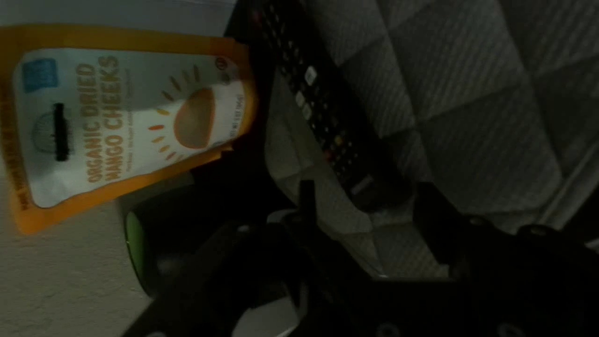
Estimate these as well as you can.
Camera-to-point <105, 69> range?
0.229 meters
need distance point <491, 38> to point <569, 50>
0.029 meters
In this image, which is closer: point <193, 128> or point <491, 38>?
Point <491, 38>
